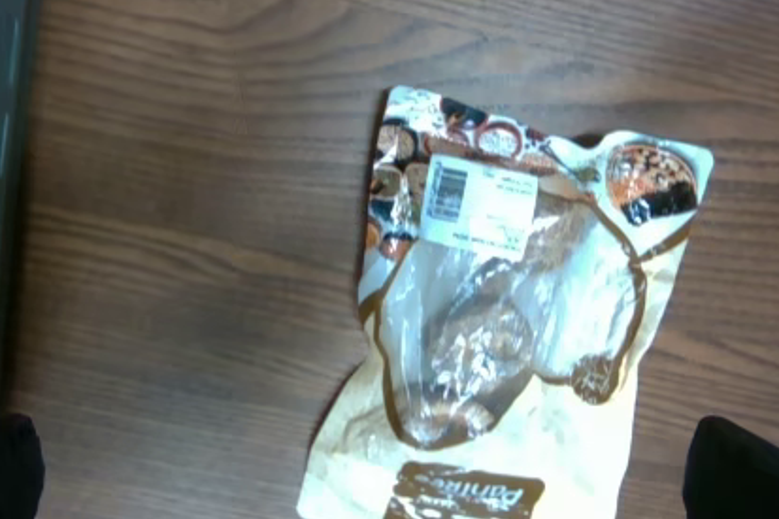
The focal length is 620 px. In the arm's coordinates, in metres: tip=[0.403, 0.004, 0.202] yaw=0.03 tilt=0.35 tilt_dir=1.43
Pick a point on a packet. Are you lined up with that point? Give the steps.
Packet: at (527, 233)
Where the gripper would land: (328, 255)
Gap right in the image ≈ 0.091 m
Gap up in the image ≈ 0.015 m
Image right, in the arm's axes = (cos(yaw), sin(yaw)) = (cos(0.03), sin(0.03)) = (1.000, 0.030)
Image up, in the arm's axes = (-sin(yaw), cos(yaw)) = (-0.030, 1.000)
Move = gap right × image right + gap up × image up = 0.091 × (1.000, 0.030) + 0.015 × (-0.030, 1.000) = (0.091, 0.018) m
New position = tip + move = (0.403, 0.004) + (0.091, 0.018) = (0.494, 0.022) m
Length of the move = √(0.091² + 0.018²) = 0.093 m
Lined up (within 0.02 m)? 0.093 ≥ 0.02, so no
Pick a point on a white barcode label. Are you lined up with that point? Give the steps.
White barcode label: at (480, 197)
Where the gripper would land: (328, 255)
Gap right in the image ≈ 0.069 m
Gap up in the image ≈ 0.031 m
Image right, in the arm's axes = (cos(yaw), sin(yaw)) = (cos(0.03), sin(0.03)) = (1.000, 0.030)
Image up, in the arm's axes = (-sin(yaw), cos(yaw)) = (-0.030, 1.000)
Move = gap right × image right + gap up × image up = 0.069 × (1.000, 0.030) + 0.031 × (-0.030, 1.000) = (0.068, 0.033) m
New position = tip + move = (0.403, 0.004) + (0.068, 0.033) = (0.471, 0.037) m
Length of the move = √(0.068² + 0.033²) = 0.076 m
Lined up (within 0.02 m)? 0.076 ≥ 0.02, so no
